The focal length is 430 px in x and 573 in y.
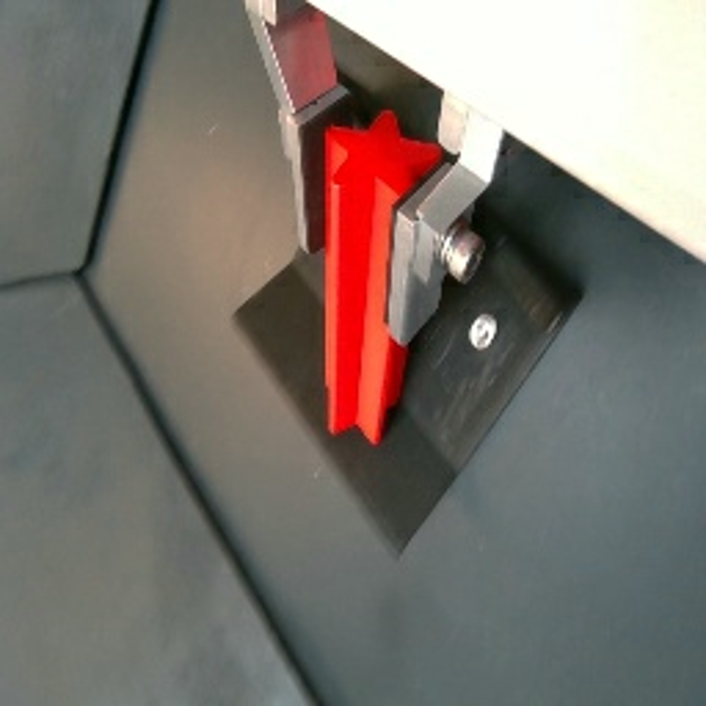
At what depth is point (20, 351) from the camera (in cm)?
33.6

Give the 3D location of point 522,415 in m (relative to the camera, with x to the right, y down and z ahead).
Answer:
(0.077, 0.020, 0.185)

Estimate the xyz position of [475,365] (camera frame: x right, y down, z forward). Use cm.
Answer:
(5.7, 0.4, 18.7)

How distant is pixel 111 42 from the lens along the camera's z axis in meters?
0.284

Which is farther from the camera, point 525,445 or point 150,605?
point 150,605

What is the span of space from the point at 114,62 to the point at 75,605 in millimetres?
271

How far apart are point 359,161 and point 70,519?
28.4 centimetres

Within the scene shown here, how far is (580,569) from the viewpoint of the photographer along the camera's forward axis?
0.586 feet

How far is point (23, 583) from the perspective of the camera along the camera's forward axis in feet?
0.914

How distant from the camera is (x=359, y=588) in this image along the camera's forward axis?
240mm

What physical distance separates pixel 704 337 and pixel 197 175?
0.269 m

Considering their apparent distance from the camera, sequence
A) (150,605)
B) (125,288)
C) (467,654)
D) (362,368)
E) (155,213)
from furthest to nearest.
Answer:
(125,288) > (155,213) > (150,605) > (467,654) > (362,368)

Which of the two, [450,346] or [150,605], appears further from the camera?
[150,605]

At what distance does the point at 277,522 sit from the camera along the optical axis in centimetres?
26.9

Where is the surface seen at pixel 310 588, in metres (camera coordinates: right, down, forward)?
(-0.021, 0.107, 0.260)

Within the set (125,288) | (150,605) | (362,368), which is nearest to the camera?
(362,368)

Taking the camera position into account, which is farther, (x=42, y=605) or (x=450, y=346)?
(x=42, y=605)

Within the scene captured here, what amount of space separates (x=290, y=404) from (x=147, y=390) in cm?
17.4

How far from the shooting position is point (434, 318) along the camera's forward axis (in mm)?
195

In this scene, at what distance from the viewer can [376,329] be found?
0.157 meters

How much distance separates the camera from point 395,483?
0.631ft

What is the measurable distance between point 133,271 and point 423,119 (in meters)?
0.235

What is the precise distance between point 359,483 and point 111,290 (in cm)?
25.7
